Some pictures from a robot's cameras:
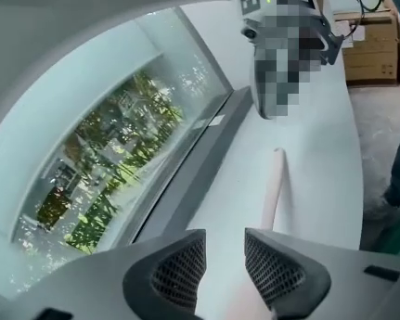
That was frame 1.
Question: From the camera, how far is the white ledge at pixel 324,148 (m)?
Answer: I'd say 0.188 m.

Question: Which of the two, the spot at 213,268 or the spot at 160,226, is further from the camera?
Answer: The more distant is the spot at 160,226.

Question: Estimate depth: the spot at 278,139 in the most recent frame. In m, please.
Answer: I'd say 0.270 m.

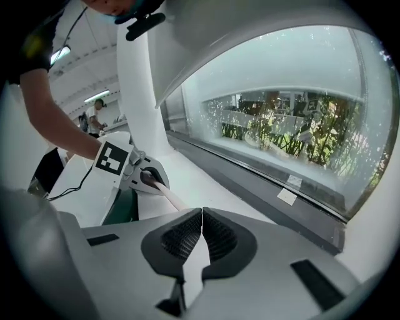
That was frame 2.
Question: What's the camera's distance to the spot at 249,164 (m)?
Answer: Maybe 0.300 m.

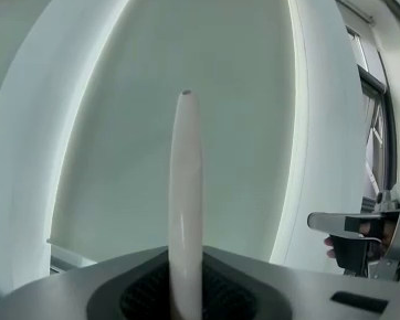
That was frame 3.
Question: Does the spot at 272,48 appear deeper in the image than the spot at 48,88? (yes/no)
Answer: Yes

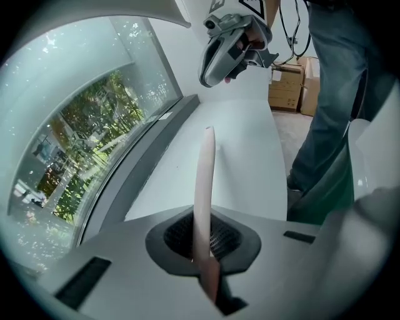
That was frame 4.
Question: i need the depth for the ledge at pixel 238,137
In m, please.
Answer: 0.212 m or so.

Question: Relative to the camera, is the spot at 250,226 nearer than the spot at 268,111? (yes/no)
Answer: Yes

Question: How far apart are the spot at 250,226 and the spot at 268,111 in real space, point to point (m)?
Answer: The distance is about 0.316 m.

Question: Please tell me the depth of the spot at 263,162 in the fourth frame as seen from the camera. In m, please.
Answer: It's 0.157 m away.

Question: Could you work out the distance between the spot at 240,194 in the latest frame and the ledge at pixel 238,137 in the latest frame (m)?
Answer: Approximately 0.132 m.

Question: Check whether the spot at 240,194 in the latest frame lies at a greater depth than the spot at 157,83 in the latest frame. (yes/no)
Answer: No

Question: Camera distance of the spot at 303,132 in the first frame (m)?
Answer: 0.237 m.

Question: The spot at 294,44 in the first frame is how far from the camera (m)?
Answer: Looks like 0.111 m.

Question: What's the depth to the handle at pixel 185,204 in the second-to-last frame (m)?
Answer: 0.098 m, roughly.

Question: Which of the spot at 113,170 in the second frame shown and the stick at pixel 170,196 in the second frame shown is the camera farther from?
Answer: It's the stick at pixel 170,196 in the second frame shown.

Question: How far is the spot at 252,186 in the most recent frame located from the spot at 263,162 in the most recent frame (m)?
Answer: About 0.053 m.

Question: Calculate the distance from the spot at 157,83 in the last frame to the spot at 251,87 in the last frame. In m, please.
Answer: roughly 0.415 m

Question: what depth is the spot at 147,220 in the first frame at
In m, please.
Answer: It's roughly 0.295 m from the lens.

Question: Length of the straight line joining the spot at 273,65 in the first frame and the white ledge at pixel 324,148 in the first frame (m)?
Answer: Approximately 0.171 m.

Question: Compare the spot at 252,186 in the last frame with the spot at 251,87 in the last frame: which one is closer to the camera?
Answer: Going with the spot at 252,186 in the last frame.

